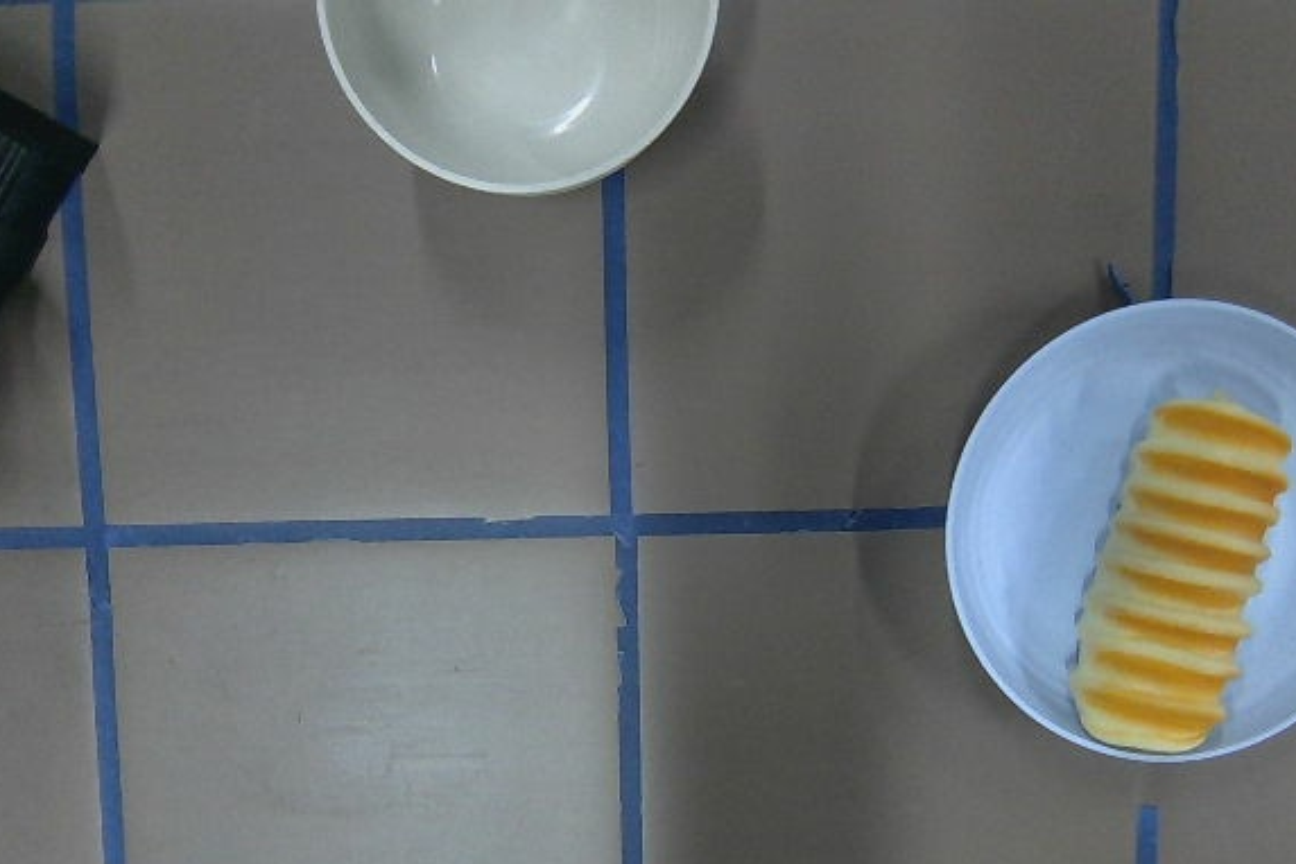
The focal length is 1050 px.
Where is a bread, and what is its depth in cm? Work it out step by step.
Position in the image: (1161, 627)
Opposite edges: (1130, 747), (1226, 400)
Span in the image = sqrt((1226 - 1130)**2 + (747 - 400)**2) = 360 px
Actual span ~ 15.1 cm
Depth = focal length * actual span / span in the image = 1050 * 15.1 / 360 = 44.0 cm
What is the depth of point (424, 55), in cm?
44.3
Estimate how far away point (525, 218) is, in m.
0.47
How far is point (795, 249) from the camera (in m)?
0.47
